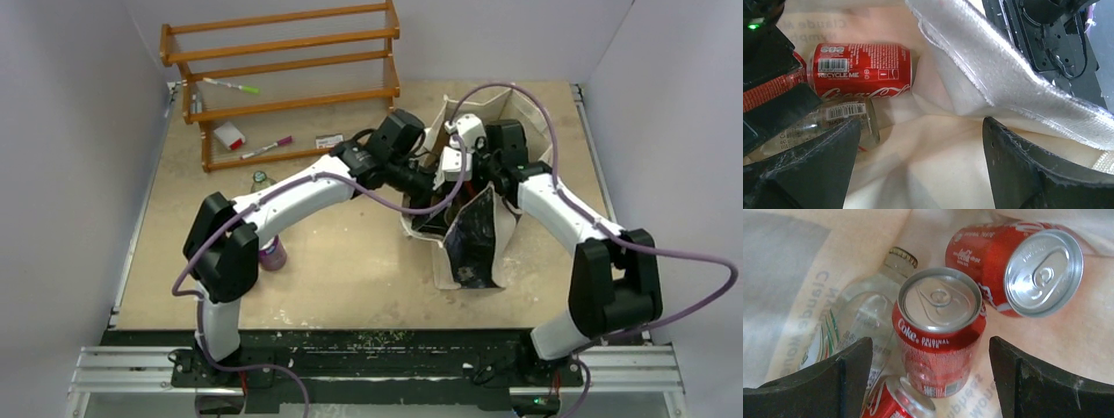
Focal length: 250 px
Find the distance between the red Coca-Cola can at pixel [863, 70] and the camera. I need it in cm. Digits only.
27.3

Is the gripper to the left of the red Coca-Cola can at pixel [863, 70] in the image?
Nope.

